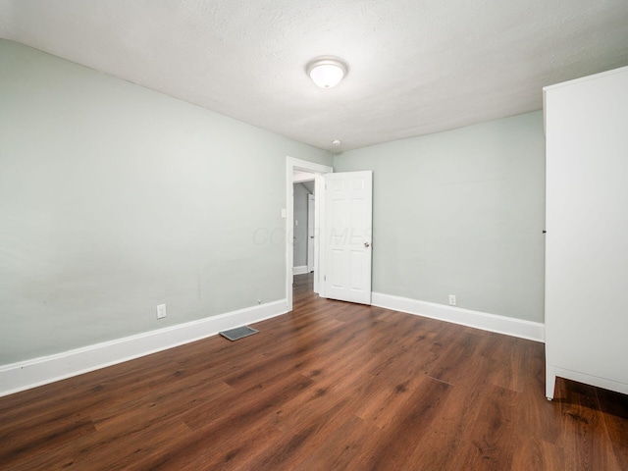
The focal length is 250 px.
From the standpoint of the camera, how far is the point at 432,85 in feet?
7.60

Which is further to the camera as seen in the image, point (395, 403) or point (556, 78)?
point (556, 78)

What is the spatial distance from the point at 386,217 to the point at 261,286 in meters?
2.14

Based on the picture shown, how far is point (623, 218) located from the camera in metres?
1.59

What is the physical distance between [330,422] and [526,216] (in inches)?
117

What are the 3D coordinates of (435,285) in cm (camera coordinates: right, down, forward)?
(167, 68, 350)

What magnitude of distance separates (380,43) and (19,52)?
2598 millimetres

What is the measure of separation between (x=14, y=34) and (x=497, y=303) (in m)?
4.96

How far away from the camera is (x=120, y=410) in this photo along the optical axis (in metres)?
1.70

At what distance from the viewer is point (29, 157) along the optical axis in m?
1.90

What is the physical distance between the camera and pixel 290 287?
3795mm

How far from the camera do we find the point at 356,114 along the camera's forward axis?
2.93 meters

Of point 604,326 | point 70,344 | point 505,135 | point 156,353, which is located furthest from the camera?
point 505,135

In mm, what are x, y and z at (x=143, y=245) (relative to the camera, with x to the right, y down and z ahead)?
(-1620, 98, 2424)

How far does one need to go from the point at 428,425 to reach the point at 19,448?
7.67 feet

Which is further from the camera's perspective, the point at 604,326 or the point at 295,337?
the point at 295,337

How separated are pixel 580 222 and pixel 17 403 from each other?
13.1 ft

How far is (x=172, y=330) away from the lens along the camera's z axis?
8.50ft

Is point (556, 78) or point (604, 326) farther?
point (556, 78)

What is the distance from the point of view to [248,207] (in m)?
3.29

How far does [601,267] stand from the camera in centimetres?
165

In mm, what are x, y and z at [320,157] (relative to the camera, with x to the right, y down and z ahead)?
(108, -1318, 4305)

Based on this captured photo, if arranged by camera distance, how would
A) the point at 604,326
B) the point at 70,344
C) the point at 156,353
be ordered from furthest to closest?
the point at 156,353 → the point at 70,344 → the point at 604,326
